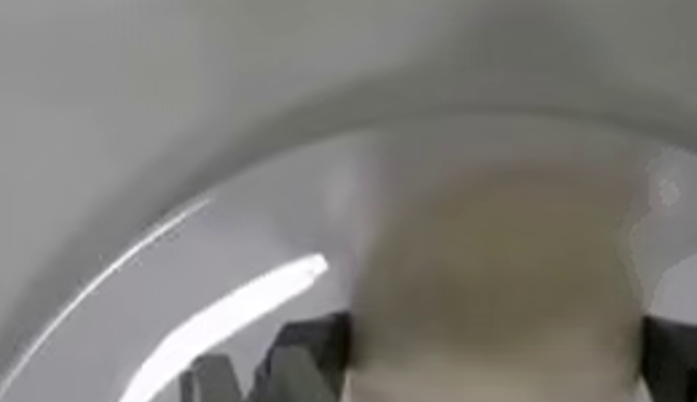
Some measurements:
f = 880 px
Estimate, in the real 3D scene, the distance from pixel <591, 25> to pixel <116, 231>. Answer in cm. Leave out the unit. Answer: 17.0
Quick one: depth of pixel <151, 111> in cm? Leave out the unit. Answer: 29.8
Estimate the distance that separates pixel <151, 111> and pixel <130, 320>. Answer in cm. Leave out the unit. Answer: 6.8
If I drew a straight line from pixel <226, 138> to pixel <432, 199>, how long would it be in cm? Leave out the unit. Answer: 7.4
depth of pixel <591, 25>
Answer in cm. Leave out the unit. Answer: 28.4
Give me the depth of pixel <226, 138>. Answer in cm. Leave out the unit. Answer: 29.4
